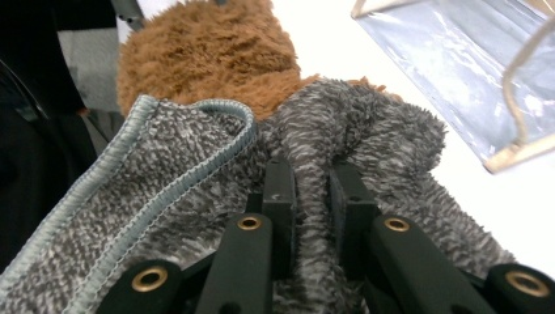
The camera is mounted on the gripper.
The camera sees the surface at (330, 254) at a depth of 8.1 cm.
Seen from the camera, the surface at (212, 232) lies at a depth of 9.4 cm.
Out of the bear near (202, 45) and the surface at (287, 298), closest to the camera is the surface at (287, 298).
Measured from the camera, the surface at (53, 51) is 43.3 cm away.
Measured from the camera, the surface at (405, 283) is 5.2 cm away.
The distance from the camera to the surface at (76, 242) is 9.1 cm.
